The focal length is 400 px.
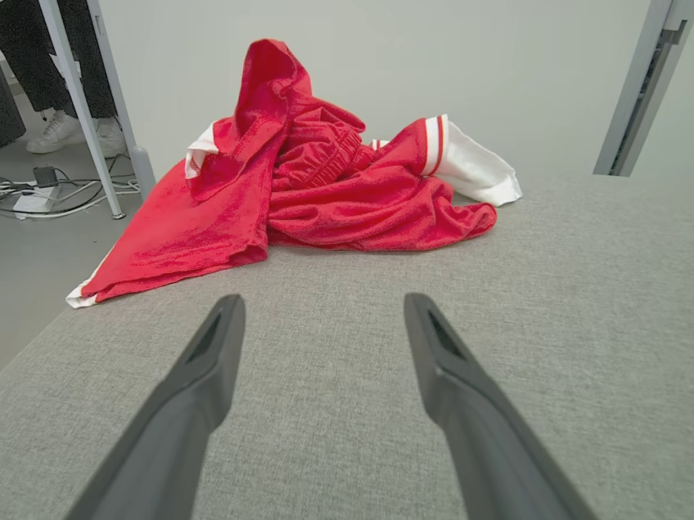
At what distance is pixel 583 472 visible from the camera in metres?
0.169

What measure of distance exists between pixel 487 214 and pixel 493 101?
1.761 ft

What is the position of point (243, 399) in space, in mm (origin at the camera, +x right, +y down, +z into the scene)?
(-53, 72, 204)

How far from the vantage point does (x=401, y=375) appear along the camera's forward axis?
0.210 meters

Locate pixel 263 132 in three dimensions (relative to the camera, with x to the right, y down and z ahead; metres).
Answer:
(-0.062, -0.095, 0.302)

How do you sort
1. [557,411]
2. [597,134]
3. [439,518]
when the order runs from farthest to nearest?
[597,134] > [557,411] > [439,518]

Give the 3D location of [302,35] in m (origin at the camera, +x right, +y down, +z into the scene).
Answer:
(-0.083, -0.421, 0.760)

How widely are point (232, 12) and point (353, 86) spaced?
26.4cm

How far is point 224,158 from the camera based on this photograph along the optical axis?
1.030ft

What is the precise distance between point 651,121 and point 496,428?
0.877m

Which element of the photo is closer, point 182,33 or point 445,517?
point 445,517

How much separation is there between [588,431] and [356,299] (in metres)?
0.141

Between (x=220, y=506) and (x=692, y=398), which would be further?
(x=692, y=398)

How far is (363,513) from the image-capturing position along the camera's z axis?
159mm

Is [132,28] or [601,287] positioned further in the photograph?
[132,28]

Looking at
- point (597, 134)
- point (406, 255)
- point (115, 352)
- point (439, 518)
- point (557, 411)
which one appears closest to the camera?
point (439, 518)

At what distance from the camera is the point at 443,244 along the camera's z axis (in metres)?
0.300

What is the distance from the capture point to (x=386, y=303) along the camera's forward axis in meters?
0.255

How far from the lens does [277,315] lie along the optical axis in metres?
0.251

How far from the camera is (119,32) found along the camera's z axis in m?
0.822

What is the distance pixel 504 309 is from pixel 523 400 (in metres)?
0.065

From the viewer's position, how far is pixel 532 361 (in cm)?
21.4

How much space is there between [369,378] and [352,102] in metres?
0.699
